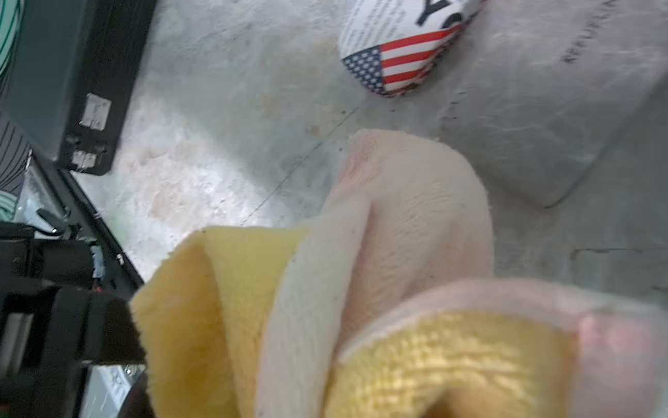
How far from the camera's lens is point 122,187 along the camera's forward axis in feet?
1.305

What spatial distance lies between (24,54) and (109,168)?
0.187m

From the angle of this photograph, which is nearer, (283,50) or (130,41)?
(283,50)

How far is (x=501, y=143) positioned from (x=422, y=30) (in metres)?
0.076

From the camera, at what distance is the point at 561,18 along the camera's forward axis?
168mm

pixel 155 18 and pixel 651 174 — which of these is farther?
pixel 155 18

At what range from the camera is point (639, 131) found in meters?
0.176

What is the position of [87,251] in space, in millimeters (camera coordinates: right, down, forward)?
(-277, 44, 358)

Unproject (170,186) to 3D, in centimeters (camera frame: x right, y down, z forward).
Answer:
(-17.3, -2.2, 34.8)

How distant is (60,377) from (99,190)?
0.395 m

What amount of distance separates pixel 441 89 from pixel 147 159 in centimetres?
31.5

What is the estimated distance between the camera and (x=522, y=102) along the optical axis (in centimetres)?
17.1

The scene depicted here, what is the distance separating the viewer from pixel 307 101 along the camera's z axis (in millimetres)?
273

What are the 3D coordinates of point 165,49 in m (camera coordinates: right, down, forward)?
(-0.189, -0.165, 0.379)

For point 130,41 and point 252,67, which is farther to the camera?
point 130,41

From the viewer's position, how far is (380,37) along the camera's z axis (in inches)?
8.34

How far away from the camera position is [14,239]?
301mm

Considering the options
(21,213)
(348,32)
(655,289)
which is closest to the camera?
(655,289)

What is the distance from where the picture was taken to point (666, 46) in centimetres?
15.1

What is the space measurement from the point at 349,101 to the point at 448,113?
0.088m

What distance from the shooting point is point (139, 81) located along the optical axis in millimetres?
401

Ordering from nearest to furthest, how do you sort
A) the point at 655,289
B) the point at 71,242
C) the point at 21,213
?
1. the point at 655,289
2. the point at 71,242
3. the point at 21,213

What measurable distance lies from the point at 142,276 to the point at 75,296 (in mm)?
280
